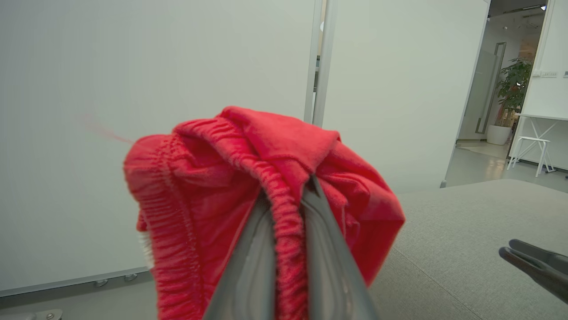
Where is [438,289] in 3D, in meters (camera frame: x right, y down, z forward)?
(0.288, 0.255, 0.395)

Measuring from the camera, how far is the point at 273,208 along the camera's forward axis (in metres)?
0.07

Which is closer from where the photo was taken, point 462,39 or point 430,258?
point 430,258

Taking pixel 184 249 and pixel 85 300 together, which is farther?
pixel 85 300

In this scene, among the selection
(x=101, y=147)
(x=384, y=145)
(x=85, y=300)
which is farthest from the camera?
(x=384, y=145)

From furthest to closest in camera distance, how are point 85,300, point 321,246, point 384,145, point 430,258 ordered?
point 384,145, point 85,300, point 430,258, point 321,246

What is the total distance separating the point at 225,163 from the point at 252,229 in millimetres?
29

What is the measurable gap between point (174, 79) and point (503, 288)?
84.7 centimetres

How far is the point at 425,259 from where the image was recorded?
44.5 cm

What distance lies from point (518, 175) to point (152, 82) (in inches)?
160.47

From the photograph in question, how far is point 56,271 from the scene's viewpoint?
0.58 metres

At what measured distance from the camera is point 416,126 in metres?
1.07

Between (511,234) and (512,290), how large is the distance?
0.21 metres

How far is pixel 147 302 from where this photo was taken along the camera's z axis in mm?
648

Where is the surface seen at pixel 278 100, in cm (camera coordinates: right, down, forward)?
(-2.1, -17.8, 73.7)

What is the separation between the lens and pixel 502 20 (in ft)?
11.98

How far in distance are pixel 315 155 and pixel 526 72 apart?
5.64 m

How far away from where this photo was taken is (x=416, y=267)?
1.444 ft

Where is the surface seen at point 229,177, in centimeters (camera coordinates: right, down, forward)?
(-2.2, 1.0, 8.7)

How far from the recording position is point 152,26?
1.763ft

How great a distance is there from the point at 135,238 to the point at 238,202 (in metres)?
0.74

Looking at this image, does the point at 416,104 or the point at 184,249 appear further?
the point at 416,104

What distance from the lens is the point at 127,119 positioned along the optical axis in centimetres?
56.8
